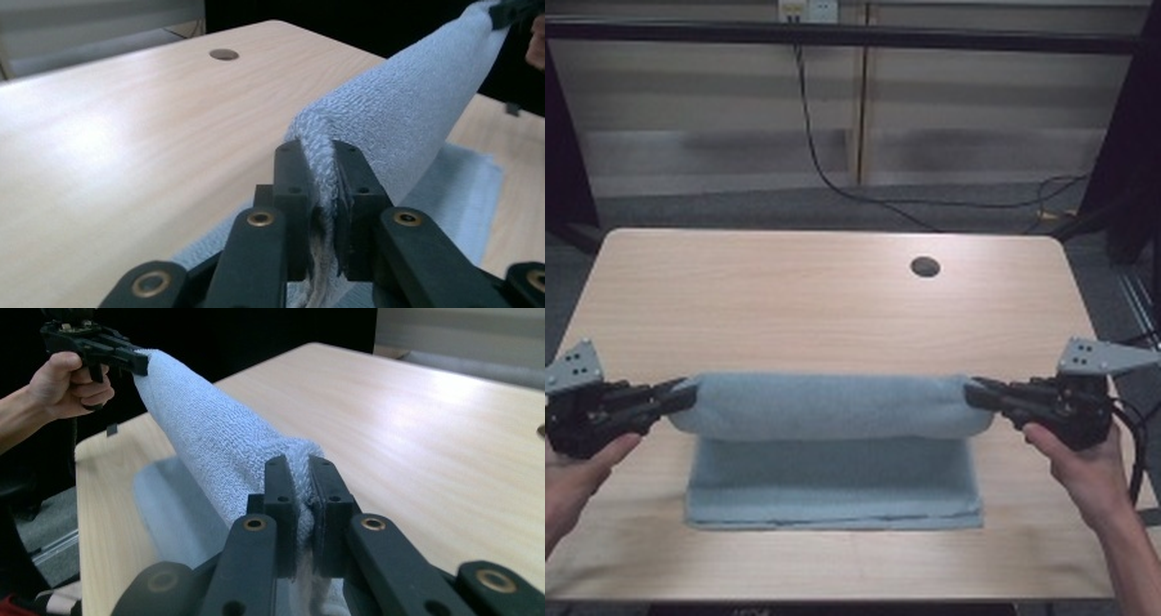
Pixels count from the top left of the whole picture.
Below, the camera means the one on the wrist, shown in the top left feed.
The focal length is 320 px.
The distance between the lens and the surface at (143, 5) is sixty-two inches.
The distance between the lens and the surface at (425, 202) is thirteen inches.
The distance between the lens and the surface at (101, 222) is ten inches.
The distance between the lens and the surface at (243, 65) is twenty-one inches.
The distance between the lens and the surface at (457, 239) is twelve inches.
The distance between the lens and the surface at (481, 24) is eleven inches.
